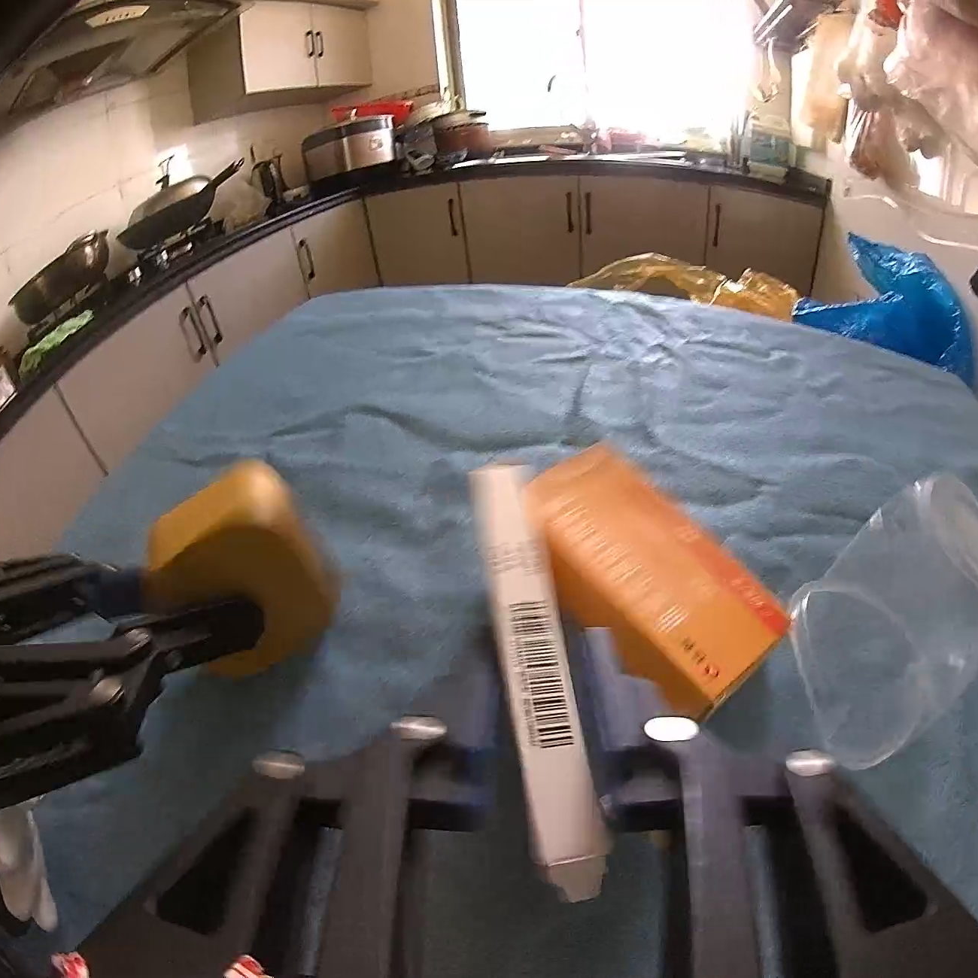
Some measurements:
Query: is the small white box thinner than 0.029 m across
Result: yes
